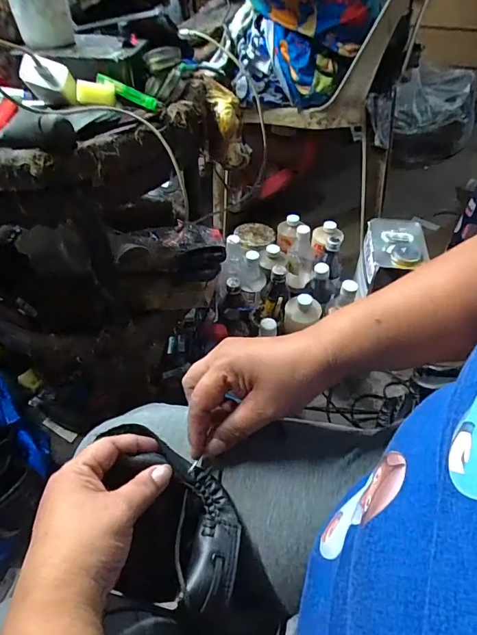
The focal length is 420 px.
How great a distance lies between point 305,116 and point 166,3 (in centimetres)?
86.3

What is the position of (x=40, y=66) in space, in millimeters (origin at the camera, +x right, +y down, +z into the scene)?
(-210, -268, 450)

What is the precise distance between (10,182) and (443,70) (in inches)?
62.28

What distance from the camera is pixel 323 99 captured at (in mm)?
863

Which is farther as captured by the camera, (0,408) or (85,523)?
(0,408)

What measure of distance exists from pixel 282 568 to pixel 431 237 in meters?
1.157

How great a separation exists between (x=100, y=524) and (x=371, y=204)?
107.7 cm

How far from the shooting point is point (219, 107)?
530 millimetres

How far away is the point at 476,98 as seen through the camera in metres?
1.589

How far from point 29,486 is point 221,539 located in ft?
1.558

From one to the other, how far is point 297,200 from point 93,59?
0.846 m

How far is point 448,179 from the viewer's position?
150.5 centimetres

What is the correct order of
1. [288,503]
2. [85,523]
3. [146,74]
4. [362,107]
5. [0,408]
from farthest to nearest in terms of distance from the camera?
1. [362,107]
2. [0,408]
3. [146,74]
4. [288,503]
5. [85,523]

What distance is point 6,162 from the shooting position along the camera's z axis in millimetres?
399

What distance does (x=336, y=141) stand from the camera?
50.95 inches

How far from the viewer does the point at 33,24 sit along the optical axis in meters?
0.500

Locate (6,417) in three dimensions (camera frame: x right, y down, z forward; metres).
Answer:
(-0.374, 0.162, 0.682)

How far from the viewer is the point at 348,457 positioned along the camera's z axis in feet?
1.072

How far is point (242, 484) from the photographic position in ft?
1.040

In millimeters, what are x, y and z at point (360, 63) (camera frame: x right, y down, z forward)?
(236, -494, 822)

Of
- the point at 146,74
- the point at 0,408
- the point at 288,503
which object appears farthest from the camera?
the point at 0,408

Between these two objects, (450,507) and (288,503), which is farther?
(288,503)

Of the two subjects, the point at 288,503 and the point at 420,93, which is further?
the point at 420,93
